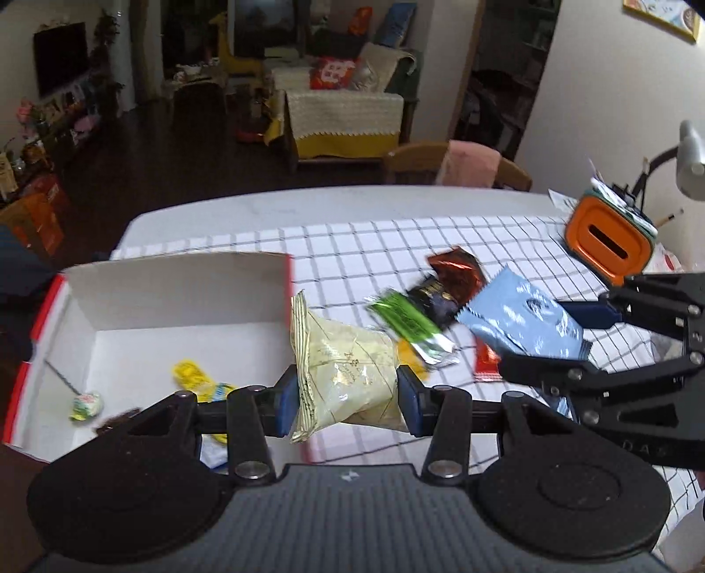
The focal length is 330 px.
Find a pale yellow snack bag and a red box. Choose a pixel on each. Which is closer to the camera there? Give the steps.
Pale yellow snack bag: pixel (343, 379), depth ≈ 13.4 cm
Red box: pixel (175, 303), depth ≈ 33.8 cm
Comparison: 13.4 < 33.8
Answer: pale yellow snack bag
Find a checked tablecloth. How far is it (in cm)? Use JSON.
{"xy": [396, 239], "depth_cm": 52.2}
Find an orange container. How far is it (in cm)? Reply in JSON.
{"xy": [609, 240], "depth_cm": 47.7}
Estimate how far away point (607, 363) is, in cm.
39.1
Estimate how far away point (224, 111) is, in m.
2.874
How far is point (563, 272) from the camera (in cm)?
52.1
